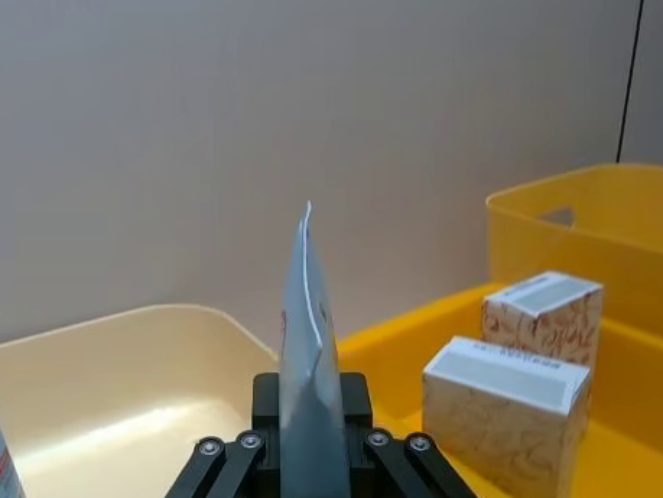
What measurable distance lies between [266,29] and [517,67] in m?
0.23

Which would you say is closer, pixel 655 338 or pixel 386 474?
pixel 386 474

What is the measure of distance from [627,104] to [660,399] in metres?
0.34

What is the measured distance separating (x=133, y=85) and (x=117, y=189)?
0.06m

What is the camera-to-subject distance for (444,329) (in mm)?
376

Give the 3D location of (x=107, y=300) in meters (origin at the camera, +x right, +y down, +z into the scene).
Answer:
(-0.146, 0.034, 0.359)

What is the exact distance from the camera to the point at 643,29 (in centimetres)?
55.2

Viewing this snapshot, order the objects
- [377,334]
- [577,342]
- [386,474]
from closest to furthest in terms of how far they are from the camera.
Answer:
[386,474] < [577,342] < [377,334]

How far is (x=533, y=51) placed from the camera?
491 mm

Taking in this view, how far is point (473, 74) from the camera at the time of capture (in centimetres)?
46.5

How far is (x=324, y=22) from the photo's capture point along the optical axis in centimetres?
38.7

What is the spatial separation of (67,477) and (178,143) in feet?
0.71

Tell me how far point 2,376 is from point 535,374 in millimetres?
298

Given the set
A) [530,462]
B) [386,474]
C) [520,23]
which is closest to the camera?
[386,474]

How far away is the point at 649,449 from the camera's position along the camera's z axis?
0.34m

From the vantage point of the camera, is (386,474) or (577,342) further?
(577,342)

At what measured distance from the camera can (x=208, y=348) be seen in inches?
14.61

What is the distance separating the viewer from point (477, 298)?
1.293ft

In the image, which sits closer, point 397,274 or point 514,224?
point 514,224

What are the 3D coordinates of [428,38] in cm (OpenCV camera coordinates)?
(7.0, -15.5, 43.3)

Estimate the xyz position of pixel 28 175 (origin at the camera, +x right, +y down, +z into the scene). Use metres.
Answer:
(-0.174, -0.042, 0.316)

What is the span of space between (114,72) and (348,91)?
16.1 centimetres

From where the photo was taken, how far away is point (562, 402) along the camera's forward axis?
222mm
